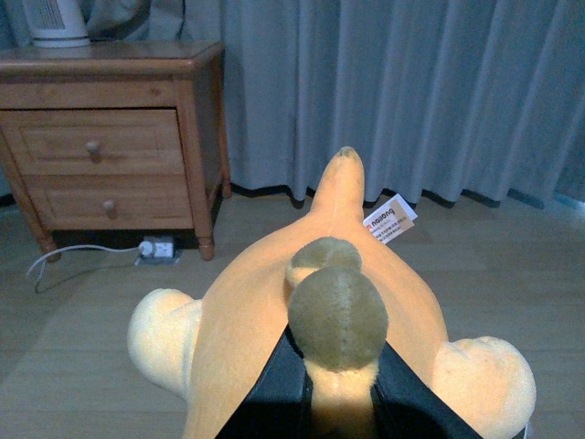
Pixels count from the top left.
how much further is point (x=493, y=81) than the orange-yellow plush toy near (x=274, y=310) from the cam
Use centimetres. Just the number. -> 92.0
From the camera, how far is point (x=318, y=19), in centimetres? Just the number. -> 97.5
Guess how far point (x=318, y=398) is from the lens. Use centimetres. Just the number. -> 6.6
Estimate the distance that separates point (x=318, y=398) and the orange-yellow plush toy near (x=274, y=310). Use centimetres. Just the number. -> 3.2
How far is point (x=418, y=148) from me, looking through this camera, in centimetres? Just the number. -> 114.6
I want to know how far point (x=421, y=155) is from the camera. Use centimetres. Just the number. -> 115.1
